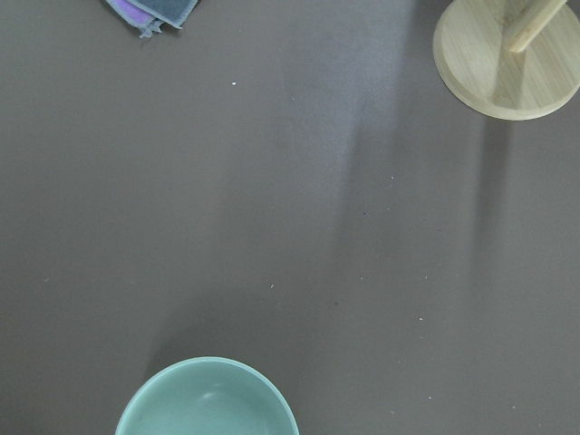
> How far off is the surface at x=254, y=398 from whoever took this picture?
It's about 0.333 meters away.
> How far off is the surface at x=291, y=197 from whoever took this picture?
It's about 0.392 meters away.
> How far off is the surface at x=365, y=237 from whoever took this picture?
It's about 0.383 meters away.
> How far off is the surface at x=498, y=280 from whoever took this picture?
It's about 0.372 meters away.
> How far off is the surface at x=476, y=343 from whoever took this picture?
It's about 0.361 meters away.
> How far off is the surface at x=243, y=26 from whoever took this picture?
It's about 0.433 meters away.
